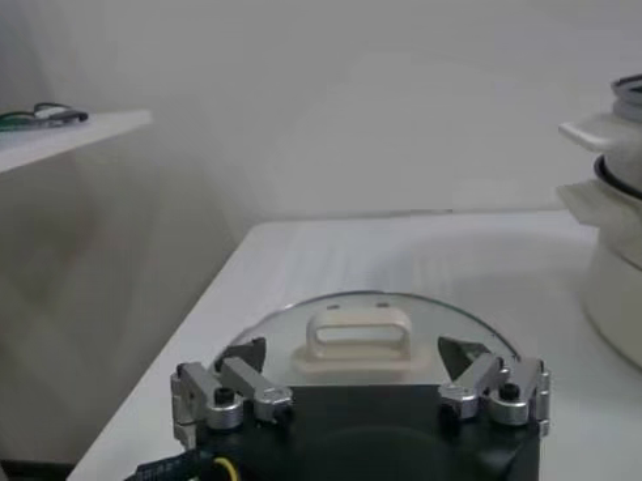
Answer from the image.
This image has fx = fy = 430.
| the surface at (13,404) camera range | 105.4 centimetres. |
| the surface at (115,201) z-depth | 79.0 centimetres. |
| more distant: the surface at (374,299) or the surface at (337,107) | The surface at (337,107). |
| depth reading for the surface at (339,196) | 72.8 centimetres. |
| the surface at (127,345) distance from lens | 92.5 centimetres. |
